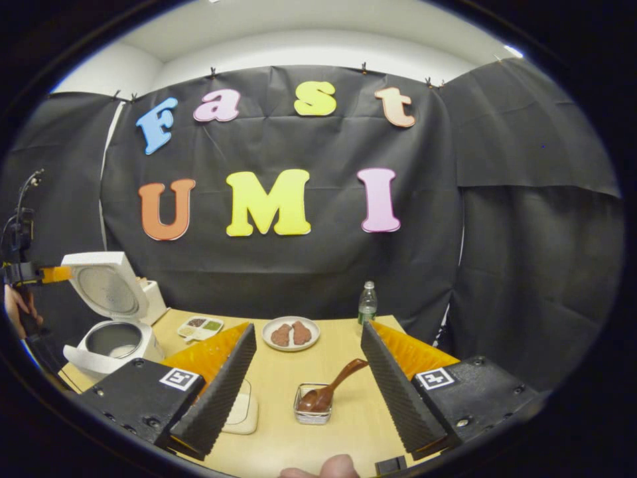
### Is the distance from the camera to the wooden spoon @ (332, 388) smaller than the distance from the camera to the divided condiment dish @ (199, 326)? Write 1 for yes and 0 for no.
1

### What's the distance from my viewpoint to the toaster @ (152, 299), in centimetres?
65 cm.

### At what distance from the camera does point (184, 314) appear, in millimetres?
746 mm.

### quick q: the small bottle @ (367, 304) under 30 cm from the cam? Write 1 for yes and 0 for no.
0

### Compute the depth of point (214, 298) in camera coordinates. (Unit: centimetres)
85 cm.

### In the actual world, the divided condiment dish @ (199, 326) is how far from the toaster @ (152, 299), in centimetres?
25 cm.

